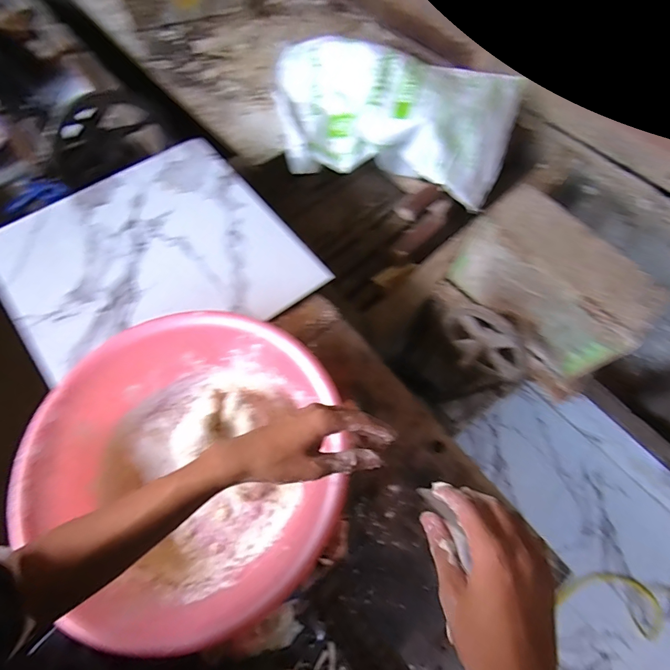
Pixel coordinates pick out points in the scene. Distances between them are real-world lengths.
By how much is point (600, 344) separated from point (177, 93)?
1.450 metres

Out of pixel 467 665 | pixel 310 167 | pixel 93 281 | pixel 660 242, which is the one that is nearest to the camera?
pixel 467 665

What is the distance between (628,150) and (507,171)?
1.212ft

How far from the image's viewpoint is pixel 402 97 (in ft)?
3.598

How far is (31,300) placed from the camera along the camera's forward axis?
75.6 cm

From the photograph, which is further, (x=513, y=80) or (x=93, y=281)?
(x=513, y=80)

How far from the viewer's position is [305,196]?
135.9cm

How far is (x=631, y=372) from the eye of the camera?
66.05 inches

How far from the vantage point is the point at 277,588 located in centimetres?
47.7

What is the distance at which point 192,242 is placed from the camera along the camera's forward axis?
0.820 m

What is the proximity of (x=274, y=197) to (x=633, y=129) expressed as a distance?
114.9 cm

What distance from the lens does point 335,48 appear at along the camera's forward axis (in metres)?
1.208

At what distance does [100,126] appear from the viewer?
0.943m

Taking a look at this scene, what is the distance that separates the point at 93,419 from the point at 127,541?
1.015ft

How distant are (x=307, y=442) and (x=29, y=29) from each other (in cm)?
204.2

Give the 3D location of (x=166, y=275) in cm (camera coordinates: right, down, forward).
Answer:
(-32.2, -11.4, 78.1)

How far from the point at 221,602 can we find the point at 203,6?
6.068 feet

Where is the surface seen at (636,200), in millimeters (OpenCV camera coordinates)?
(988, -440, 1340)

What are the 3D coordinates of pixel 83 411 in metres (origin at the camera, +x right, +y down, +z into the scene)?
(-0.356, 0.108, 0.579)

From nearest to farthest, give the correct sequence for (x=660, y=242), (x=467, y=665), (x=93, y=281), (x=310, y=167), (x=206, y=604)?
(x=467, y=665)
(x=206, y=604)
(x=93, y=281)
(x=310, y=167)
(x=660, y=242)

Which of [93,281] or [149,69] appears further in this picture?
[149,69]

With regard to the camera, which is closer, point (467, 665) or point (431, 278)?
point (467, 665)

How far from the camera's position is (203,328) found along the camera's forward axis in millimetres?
631
